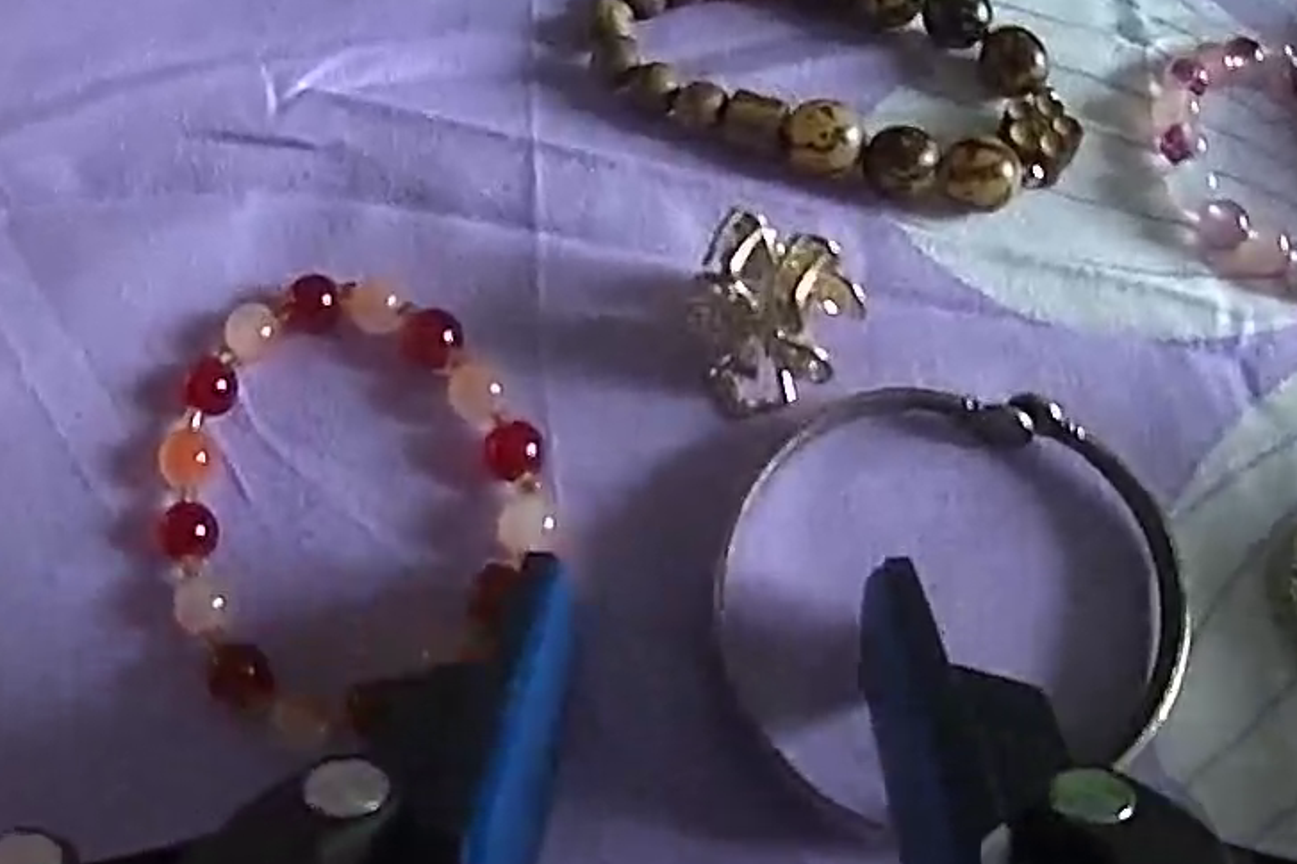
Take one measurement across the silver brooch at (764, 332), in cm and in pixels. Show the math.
Real size ≈ 2.5 cm
Opposite edges: (735, 408), (802, 235)
Apparent size = sqrt((802 - 735)^2 + (408 - 235)^2) = 186 px
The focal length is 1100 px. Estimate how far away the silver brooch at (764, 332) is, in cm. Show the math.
Depth = focal length * real size / apparent size = 1100 * 2.5 / 186 = 14.8 cm
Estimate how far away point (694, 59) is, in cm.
17.1
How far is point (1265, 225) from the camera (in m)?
0.161
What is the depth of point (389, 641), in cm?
12.5
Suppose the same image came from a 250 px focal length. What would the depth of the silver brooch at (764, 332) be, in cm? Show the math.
Depth = focal length * real size / apparent size = 250 * 2.5 / 186 = 3.4 cm
